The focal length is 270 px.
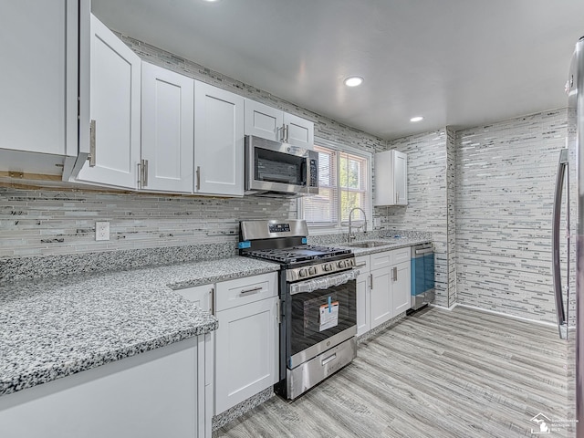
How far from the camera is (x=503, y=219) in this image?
11.6ft

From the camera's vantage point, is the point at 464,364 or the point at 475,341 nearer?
the point at 464,364

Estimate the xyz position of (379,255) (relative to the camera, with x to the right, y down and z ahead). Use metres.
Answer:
(0.93, 0.39, 2.91)

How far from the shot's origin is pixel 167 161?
174 centimetres

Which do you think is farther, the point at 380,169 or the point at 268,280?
the point at 380,169

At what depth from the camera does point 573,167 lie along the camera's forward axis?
917 millimetres

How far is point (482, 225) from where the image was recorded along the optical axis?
3.69 m

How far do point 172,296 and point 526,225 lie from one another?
4.04 m

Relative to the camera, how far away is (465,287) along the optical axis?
3832mm

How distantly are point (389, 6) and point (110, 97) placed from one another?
1.62 metres

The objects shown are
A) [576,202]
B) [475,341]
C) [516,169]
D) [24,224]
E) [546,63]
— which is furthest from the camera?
[516,169]

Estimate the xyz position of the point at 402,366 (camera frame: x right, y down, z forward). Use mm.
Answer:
(943, 1254, 2330)

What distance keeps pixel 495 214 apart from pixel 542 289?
999 mm

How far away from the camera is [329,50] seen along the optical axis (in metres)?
1.99

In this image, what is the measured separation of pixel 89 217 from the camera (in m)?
1.71

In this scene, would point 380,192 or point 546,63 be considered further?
point 380,192

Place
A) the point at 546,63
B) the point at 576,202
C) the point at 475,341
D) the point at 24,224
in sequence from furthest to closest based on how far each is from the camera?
the point at 475,341 > the point at 546,63 > the point at 24,224 > the point at 576,202

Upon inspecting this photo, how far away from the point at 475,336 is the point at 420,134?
2.71m

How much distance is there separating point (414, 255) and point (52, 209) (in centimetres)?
353

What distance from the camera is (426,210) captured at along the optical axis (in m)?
3.92

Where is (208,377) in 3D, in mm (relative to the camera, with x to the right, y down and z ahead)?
(-275, 521, 902)

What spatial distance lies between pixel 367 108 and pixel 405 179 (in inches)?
58.2

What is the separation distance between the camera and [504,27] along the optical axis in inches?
69.8
